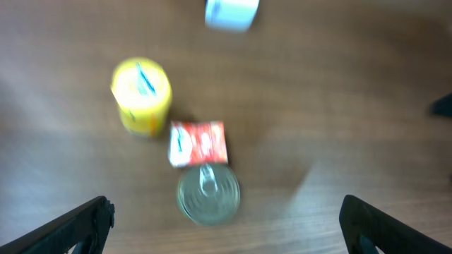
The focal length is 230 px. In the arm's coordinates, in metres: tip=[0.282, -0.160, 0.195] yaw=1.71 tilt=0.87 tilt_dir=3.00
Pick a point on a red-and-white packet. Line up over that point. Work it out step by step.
Red-and-white packet: at (198, 142)
Going straight down, the gripper lands at: (170, 212)
Offset right in the picture ≈ 0.024 m
Offset up in the picture ≈ 0.084 m
Picture right, in the arm's axes = (cos(yaw), sin(yaw)) = (cos(1.71), sin(1.71)) = (-0.139, 0.990)
Picture up, in the arm's axes = (-sin(yaw), cos(yaw)) = (-0.990, -0.139)
Move = offset right * picture right + offset up * picture up = 0.024 * (-0.139, 0.990) + 0.084 * (-0.990, -0.139) = (-0.086, 0.012) m
New position = tip + move = (0.282, -0.160) + (-0.086, 0.012) = (0.196, -0.148) m
Length of the move = sqrt((-0.086)^2 + 0.012^2) = 0.087 m
Lined up to begin with (within 0.02 m)? 0.087 >= 0.02, so no
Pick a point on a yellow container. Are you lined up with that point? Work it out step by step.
Yellow container: at (140, 85)
Going straight down, the gripper lands at: (170, 212)
Offset right in the picture ≈ -0.050 m
Offset up in the picture ≈ 0.116 m
Picture right, in the arm's axes = (cos(yaw), sin(yaw)) = (cos(1.71), sin(1.71)) = (-0.139, 0.990)
Picture up, in the arm's axes = (-sin(yaw), cos(yaw)) = (-0.990, -0.139)
Move = offset right * picture right + offset up * picture up = -0.050 * (-0.139, 0.990) + 0.116 * (-0.990, -0.139) = (-0.108, -0.066) m
New position = tip + move = (0.282, -0.160) + (-0.108, -0.066) = (0.174, -0.226) m
Length of the move = sqrt((-0.108)^2 + (-0.066)^2) = 0.127 m
Lined up (within 0.02 m)? 0.127 >= 0.02, so no
